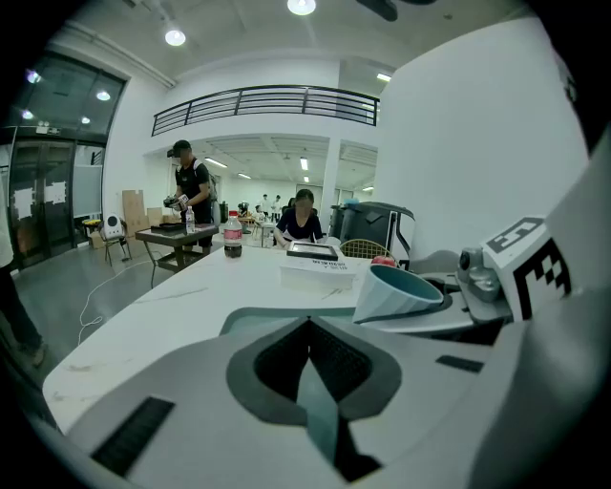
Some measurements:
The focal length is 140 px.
(1) Estimate the distance between the camera and the spot at pixel (354, 117). Don't use digits.
Solution: two hundred thirty-three centimetres
(2) Estimate the distance between the camera and the spot at pixel (312, 177). Don't use digits.
Solution: four hundred sixty-four centimetres
(3) Estimate the distance between the camera and the spot at pixel (427, 230). Don't use digits.
Solution: one hundred eighteen centimetres
(4) Estimate the distance between the camera and the spot at pixel (411, 218). Don't use digits.
Solution: one hundred eighteen centimetres
(5) Estimate the distance between the camera and the spot at pixel (299, 137). Don't use digits.
Solution: two hundred forty-four centimetres
(6) Estimate the distance between the camera and the spot at pixel (265, 172). Don't use digits.
Solution: four hundred fifty-three centimetres
(7) Report the depth value at the spot at pixel (188, 315). Don't use digits.
Solution: twenty centimetres
(8) How far is the spot at pixel (299, 137) to the spot at pixel (411, 218)? Don't use digits.
Solution: two hundred fifty-four centimetres
